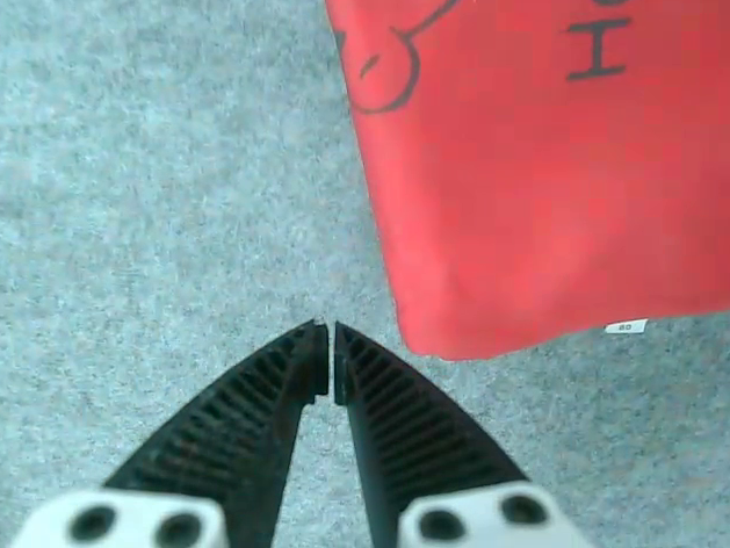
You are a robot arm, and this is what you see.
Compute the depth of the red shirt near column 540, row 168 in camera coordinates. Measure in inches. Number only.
6.6
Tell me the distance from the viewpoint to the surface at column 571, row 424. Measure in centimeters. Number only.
23.3
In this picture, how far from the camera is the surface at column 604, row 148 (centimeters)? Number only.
16.6
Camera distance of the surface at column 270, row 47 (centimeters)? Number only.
17.3
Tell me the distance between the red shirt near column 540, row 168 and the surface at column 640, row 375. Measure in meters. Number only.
0.109
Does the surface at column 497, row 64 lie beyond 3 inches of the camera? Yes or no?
yes
